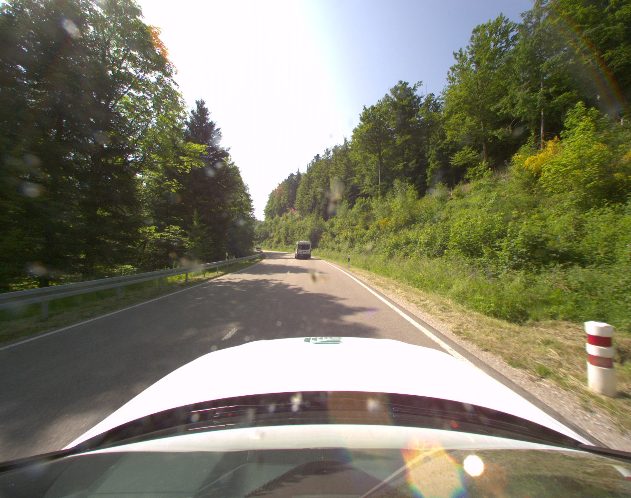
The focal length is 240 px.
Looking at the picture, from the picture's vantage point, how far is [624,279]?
5226 millimetres

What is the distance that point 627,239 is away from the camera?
725 centimetres

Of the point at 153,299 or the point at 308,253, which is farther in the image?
the point at 308,253

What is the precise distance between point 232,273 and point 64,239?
802 cm

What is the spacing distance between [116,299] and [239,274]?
286 inches

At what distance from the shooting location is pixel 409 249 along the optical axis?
19799 mm

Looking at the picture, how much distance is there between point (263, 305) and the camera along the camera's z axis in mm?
6541

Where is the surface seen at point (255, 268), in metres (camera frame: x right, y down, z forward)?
(-5.21, 1.67, 18.98)

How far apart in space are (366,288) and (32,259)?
13522mm

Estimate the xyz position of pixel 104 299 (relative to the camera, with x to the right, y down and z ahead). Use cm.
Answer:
(-799, 188, 875)

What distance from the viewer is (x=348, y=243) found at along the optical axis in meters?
36.6

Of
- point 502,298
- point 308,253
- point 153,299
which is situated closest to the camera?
point 502,298

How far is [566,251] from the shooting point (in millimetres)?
6912

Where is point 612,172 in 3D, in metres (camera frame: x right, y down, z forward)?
(13.24, -3.38, 10.68)

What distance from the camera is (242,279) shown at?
12463 mm

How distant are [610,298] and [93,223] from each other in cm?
1932

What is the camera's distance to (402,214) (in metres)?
31.2

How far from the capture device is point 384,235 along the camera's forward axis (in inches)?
1135

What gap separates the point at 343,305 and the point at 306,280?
5.24m

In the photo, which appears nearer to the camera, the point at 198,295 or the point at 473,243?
the point at 198,295

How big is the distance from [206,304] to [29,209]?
9293mm

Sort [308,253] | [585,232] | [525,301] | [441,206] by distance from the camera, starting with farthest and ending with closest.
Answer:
[308,253] → [441,206] → [585,232] → [525,301]

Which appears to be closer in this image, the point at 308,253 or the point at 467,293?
the point at 467,293
